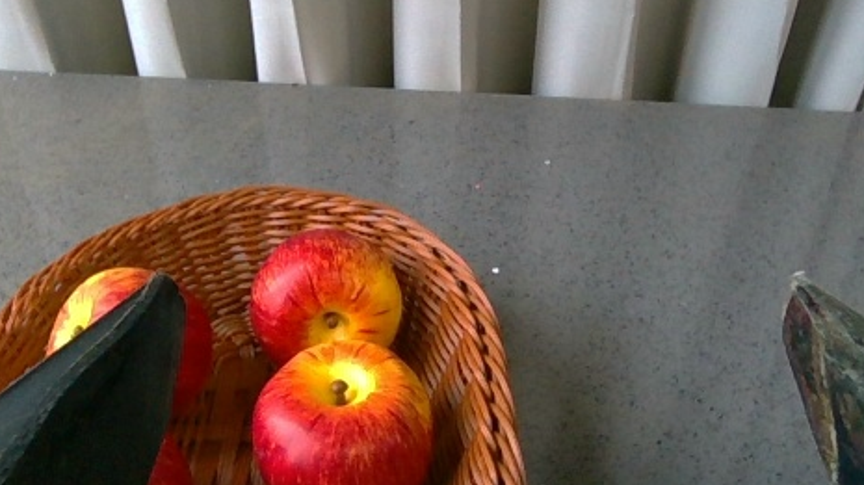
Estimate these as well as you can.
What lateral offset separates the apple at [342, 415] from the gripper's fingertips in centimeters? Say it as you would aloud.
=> three centimetres left
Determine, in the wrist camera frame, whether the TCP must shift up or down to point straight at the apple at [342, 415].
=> down
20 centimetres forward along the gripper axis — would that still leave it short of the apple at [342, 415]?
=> no
